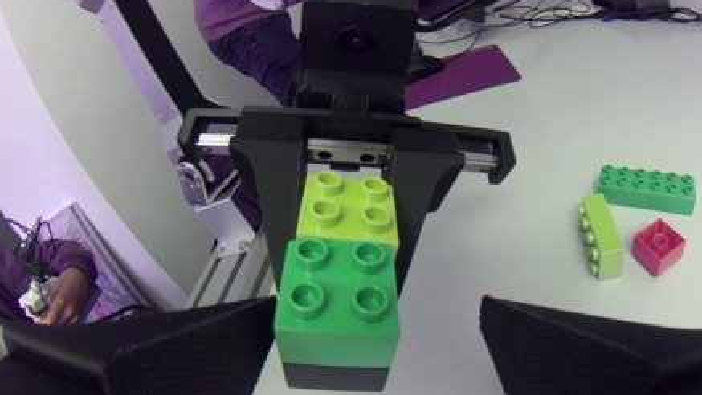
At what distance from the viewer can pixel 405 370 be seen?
0.241 metres

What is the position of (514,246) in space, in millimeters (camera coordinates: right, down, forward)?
(138, 41, 285)

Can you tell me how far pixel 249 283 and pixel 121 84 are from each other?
1203mm

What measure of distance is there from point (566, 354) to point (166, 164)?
4.832 ft

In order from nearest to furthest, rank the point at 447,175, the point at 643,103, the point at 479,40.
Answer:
the point at 447,175, the point at 643,103, the point at 479,40

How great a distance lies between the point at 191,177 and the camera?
35.3 cm

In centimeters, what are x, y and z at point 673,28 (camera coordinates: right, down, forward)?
(66.5, -37.4, 47.9)

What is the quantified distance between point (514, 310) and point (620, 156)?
32.7cm

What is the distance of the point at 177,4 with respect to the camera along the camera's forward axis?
1.554m

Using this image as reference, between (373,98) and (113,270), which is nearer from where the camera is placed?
(373,98)

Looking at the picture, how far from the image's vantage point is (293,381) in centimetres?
11.1

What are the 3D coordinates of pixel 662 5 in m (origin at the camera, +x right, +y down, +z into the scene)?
(0.703, -0.463, 0.523)

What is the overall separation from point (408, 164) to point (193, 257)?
1.415 meters

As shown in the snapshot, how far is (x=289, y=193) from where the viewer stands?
0.140m

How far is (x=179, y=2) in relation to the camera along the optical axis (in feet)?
5.123

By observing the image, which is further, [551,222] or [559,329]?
[551,222]

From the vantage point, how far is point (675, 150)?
26.7cm

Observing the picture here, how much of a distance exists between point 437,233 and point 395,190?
0.211m

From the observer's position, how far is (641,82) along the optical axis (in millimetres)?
383

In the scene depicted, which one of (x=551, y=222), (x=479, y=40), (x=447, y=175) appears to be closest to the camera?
(x=447, y=175)

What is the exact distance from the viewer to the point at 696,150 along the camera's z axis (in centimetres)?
25.1

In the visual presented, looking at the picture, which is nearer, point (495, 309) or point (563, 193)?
point (495, 309)

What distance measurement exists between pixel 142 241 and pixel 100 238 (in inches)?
8.84
